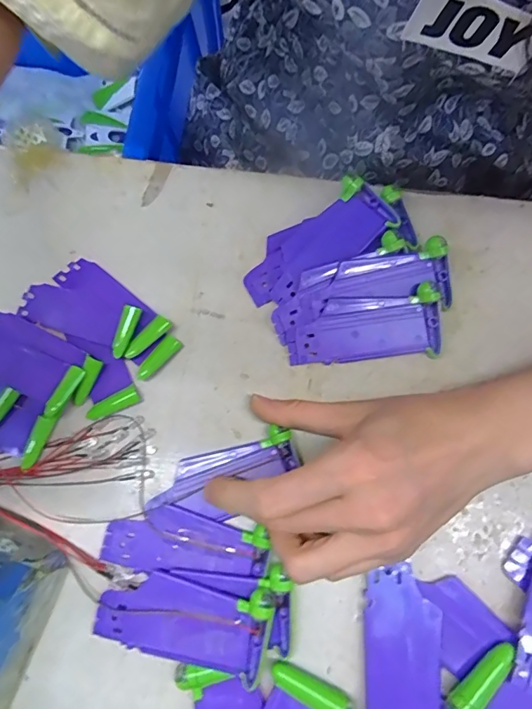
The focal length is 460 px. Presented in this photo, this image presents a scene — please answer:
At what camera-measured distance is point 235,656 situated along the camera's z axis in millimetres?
227

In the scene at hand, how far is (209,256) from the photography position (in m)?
0.30

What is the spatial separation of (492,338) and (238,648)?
0.22 metres

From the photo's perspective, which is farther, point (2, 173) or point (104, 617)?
point (2, 173)

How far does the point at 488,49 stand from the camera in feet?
0.75

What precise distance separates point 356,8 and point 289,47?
151 mm

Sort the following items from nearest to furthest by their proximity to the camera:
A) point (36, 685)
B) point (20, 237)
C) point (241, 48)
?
point (36, 685) < point (20, 237) < point (241, 48)

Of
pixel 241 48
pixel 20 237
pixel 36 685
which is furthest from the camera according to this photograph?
pixel 241 48

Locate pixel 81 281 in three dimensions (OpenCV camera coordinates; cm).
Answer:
(-11.8, -4.7, 29.5)

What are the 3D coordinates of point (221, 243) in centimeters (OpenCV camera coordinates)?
(-2.9, -7.2, 30.0)

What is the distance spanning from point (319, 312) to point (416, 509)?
121 millimetres

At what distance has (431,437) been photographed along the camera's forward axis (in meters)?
0.22

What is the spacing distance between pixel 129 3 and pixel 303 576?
0.948 ft

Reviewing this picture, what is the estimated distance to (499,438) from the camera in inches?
8.80

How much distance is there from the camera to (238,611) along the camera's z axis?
0.23 meters

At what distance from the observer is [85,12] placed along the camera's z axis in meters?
0.24

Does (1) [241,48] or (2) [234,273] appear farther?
(1) [241,48]

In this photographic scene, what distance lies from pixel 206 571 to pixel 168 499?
1.72 inches

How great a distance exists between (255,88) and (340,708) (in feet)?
1.42

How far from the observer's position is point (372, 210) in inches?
11.22

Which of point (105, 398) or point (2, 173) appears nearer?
point (105, 398)

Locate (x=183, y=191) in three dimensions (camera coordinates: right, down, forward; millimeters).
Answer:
(-56, -110, 312)

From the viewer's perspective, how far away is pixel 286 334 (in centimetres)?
27.8
